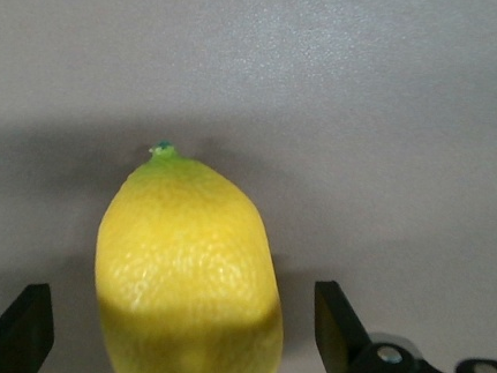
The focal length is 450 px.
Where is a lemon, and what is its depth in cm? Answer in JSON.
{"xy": [186, 286], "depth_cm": 12.7}
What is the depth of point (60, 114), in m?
0.177
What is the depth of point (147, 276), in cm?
12.9
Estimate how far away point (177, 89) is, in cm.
17.7
